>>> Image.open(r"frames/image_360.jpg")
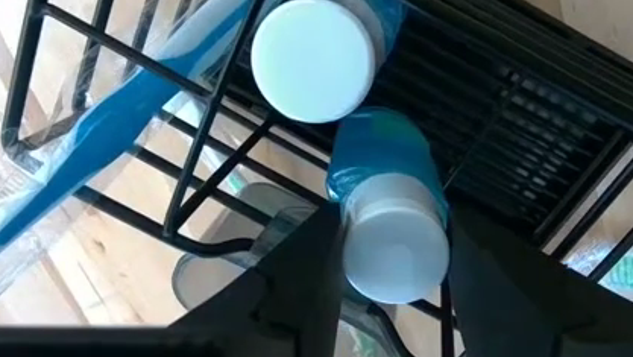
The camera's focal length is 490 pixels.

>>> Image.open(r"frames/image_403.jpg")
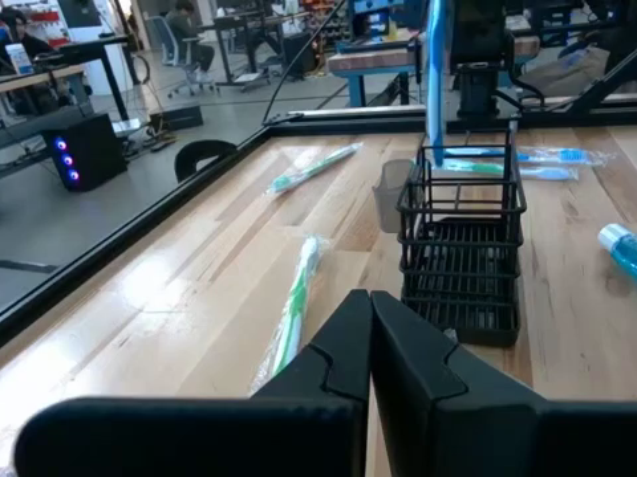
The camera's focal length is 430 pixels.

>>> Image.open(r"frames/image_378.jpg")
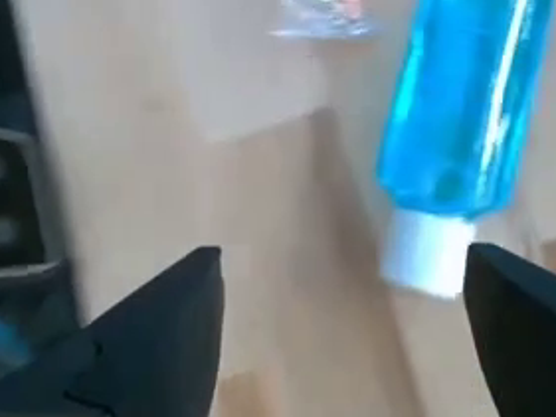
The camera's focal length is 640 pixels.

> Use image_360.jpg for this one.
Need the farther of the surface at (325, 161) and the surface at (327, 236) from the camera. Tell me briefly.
Farther: the surface at (325, 161)
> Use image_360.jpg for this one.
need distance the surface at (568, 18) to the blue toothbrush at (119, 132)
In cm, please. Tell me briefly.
Around 14.5cm.
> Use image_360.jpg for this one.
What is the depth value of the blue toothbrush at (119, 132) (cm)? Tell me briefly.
Approximately 10.3cm.
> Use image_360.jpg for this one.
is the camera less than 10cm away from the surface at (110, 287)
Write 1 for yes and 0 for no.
0
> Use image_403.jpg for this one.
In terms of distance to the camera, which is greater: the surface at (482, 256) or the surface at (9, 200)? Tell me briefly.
The surface at (9, 200) is the farther one.
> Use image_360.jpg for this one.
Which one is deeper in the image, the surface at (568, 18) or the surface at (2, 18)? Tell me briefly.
The surface at (2, 18), by depth.
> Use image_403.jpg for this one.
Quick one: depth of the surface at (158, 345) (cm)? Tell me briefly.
About 33.3cm.
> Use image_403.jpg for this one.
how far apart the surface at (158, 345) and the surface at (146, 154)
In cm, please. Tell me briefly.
Around 411.0cm, point to point.
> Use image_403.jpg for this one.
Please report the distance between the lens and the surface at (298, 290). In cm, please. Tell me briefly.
Approximately 35.4cm.
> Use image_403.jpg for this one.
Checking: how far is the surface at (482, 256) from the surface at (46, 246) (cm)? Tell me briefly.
Close to 285.1cm.
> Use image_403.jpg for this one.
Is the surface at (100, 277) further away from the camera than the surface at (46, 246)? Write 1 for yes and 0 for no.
0
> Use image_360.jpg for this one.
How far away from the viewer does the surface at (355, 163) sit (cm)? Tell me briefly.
That's 10.9cm.
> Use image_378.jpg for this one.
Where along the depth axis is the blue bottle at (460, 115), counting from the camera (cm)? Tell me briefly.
16.5cm, roughly.
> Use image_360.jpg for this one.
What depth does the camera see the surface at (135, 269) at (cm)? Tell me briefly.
It's roughly 25.3cm from the lens.
